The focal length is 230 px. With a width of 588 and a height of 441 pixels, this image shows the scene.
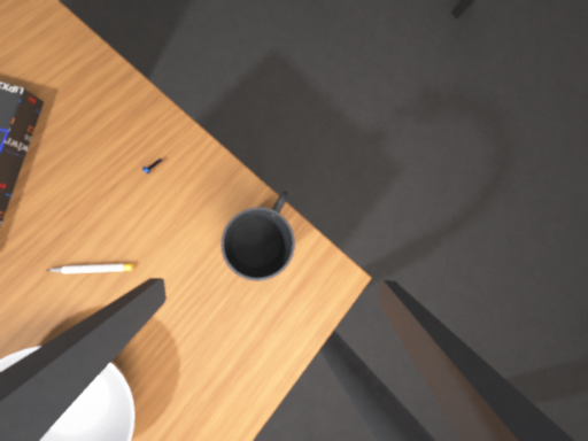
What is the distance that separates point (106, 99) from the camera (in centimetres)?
33.9

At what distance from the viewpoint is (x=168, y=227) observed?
341 millimetres

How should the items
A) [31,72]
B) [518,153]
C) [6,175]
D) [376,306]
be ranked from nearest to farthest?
[6,175] → [31,72] → [376,306] → [518,153]

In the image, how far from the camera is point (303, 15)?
136.9 centimetres

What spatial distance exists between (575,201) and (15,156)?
8.853ft

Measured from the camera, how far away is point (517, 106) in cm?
160.9

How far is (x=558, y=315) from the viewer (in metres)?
1.532

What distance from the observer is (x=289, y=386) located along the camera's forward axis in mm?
354

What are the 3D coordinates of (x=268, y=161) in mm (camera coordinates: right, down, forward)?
(-140, -320, 1262)

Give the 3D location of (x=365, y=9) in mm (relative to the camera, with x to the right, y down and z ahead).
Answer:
(447, -1311, 1449)

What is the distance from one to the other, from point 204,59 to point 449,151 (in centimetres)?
154.1

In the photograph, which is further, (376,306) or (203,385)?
(376,306)

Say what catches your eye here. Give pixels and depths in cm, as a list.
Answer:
- bolt (152,165): 33.7 cm
- mug (258,242): 35.9 cm
- pen (93,268): 31.2 cm

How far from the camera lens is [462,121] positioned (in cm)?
151.5

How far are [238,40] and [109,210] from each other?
1.368 metres

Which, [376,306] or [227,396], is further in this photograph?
[376,306]

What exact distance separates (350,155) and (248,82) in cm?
69.8

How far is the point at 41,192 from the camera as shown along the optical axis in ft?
1.036
